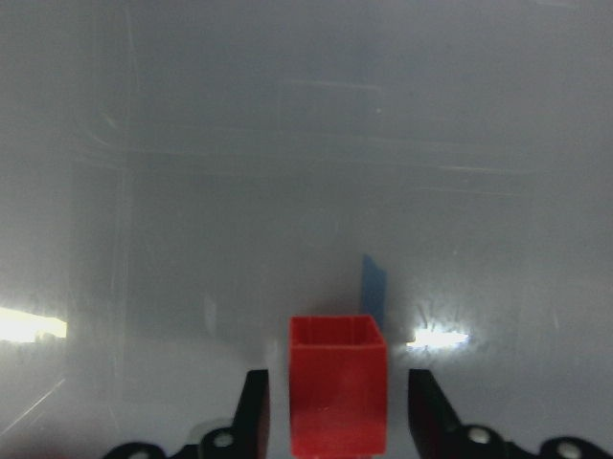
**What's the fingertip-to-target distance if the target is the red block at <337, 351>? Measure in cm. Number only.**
2.8

